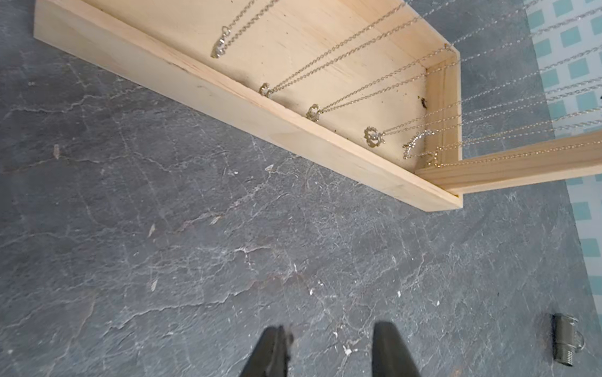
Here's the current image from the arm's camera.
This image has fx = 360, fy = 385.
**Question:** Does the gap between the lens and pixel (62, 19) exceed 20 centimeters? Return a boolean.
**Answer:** False

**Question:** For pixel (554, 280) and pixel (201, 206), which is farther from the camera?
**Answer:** pixel (554, 280)

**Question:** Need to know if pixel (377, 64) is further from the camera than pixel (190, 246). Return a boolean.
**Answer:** True

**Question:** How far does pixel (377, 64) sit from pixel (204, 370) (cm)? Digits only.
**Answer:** 25.5

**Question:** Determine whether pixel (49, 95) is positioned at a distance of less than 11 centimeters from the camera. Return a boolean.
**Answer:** False

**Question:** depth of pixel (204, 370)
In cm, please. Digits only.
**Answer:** 19.6

